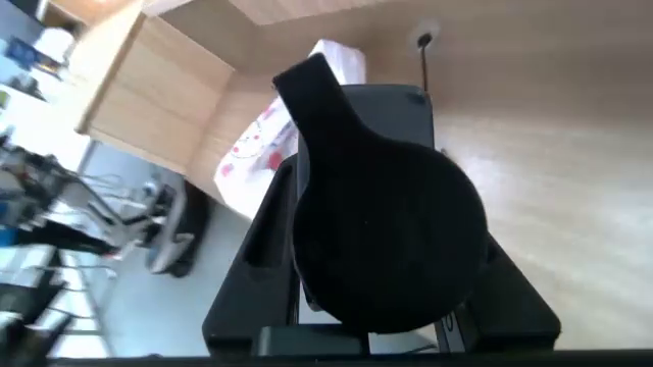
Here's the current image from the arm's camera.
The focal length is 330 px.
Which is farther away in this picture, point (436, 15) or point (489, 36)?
Point (436, 15), by depth.
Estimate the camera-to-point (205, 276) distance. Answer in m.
That's 1.921 m.
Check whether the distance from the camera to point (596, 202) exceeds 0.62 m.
no
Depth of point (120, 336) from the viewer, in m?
2.274 m.
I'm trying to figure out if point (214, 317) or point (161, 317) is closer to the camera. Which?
Closer: point (214, 317)
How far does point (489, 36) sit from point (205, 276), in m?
Just about 1.891 m.
